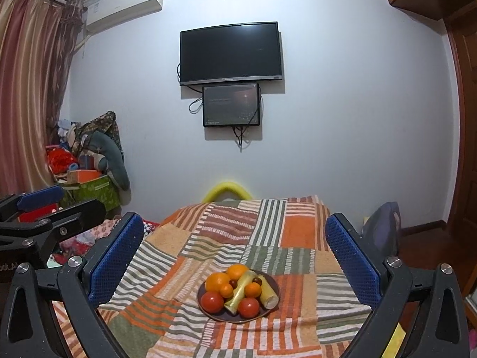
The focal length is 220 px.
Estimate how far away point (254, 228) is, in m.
0.755
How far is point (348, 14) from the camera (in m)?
1.277
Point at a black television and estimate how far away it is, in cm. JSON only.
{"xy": [231, 52], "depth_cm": 140.6}
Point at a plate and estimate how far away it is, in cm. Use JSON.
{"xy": [264, 311], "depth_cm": 37.4}
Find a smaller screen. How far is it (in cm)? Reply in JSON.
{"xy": [231, 105], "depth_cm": 144.7}
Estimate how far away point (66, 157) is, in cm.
142.5
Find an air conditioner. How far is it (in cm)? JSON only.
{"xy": [123, 6], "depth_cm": 140.7}
